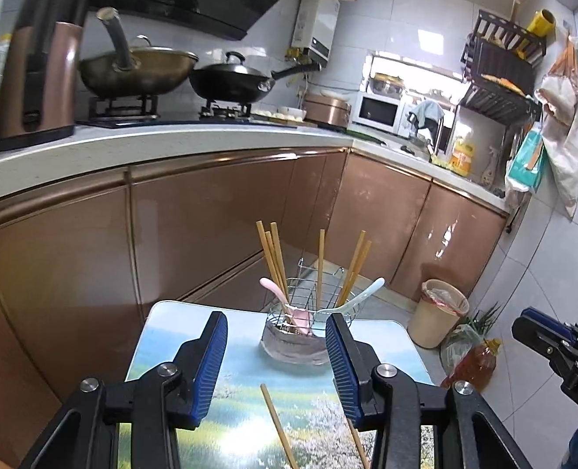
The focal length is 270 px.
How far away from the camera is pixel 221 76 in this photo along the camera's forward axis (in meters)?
0.72

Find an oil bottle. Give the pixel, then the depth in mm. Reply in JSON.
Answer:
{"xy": [474, 361], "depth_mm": 793}

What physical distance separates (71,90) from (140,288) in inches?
14.94

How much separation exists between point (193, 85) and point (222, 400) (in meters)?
0.90

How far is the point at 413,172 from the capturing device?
1.18 meters

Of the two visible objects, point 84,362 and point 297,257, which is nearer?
point 84,362

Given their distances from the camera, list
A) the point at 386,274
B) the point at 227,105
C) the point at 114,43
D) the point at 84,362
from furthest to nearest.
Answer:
the point at 386,274 > the point at 227,105 > the point at 84,362 > the point at 114,43

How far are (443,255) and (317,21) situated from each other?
1.51 m

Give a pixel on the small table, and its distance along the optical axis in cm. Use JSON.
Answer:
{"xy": [166, 344], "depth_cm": 42.3}

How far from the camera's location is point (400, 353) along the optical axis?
1.719 feet

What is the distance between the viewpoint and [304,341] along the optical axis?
422 millimetres

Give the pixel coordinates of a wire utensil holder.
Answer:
(308,300)

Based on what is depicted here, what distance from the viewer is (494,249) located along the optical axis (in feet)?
3.48

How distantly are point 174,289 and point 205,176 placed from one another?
258mm

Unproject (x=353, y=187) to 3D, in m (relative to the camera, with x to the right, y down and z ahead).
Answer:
(0.333, -0.247, 1.362)

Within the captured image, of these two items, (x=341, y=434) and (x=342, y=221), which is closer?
(x=341, y=434)

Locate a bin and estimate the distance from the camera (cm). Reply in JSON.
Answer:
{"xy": [439, 317], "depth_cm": 106.8}

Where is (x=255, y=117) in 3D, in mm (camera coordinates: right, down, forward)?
(-139, -501, 1073)

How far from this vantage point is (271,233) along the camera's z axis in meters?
0.42

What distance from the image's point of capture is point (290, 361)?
17.09 inches

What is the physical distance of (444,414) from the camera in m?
0.06

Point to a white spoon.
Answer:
(363,295)
